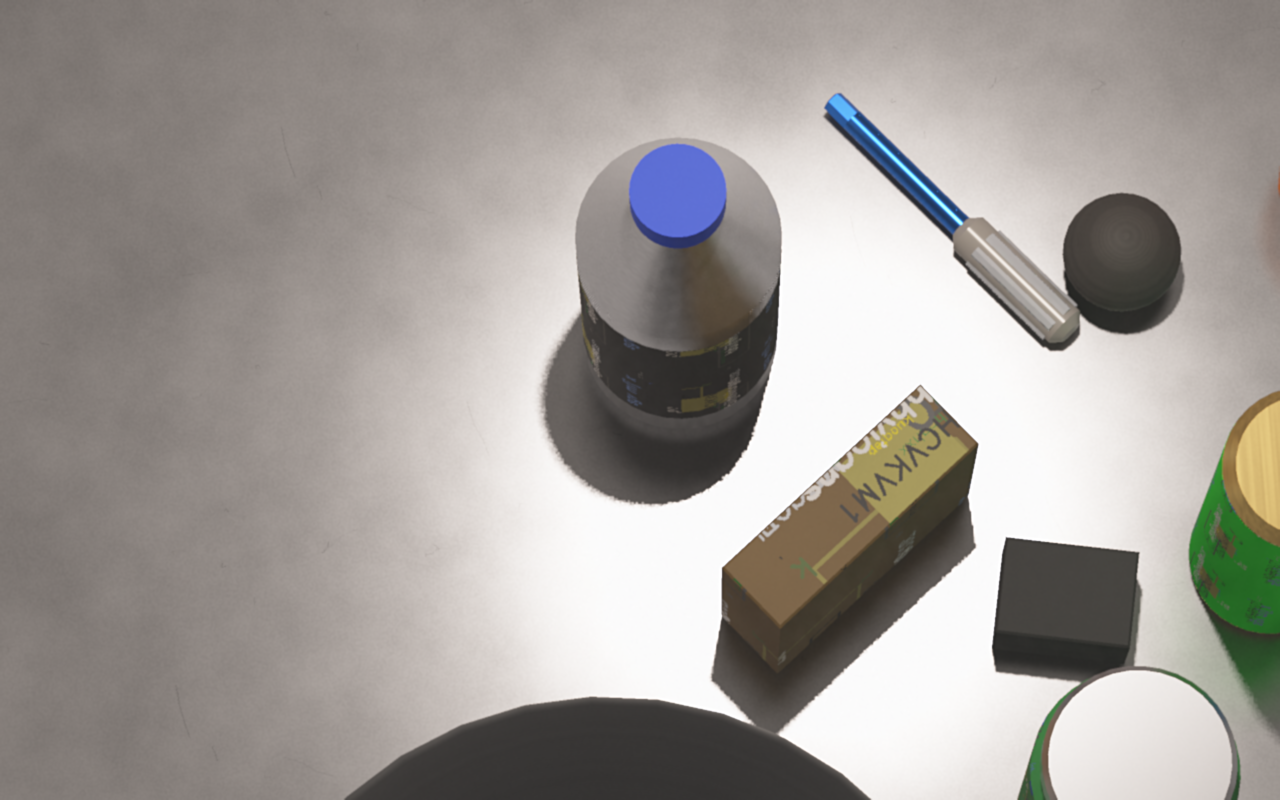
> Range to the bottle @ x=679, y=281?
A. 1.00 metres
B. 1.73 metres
B
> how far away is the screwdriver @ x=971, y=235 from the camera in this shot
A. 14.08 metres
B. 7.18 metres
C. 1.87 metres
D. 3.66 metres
C
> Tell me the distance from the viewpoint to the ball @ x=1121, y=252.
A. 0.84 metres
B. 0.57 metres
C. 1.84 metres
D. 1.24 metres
C
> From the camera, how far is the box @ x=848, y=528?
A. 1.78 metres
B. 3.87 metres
A
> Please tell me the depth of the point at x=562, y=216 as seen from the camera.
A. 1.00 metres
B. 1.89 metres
B
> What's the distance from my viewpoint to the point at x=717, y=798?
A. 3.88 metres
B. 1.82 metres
B
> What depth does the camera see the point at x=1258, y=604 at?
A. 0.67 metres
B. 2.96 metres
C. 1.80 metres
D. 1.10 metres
C
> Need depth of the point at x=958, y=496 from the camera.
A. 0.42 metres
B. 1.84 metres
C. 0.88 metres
B
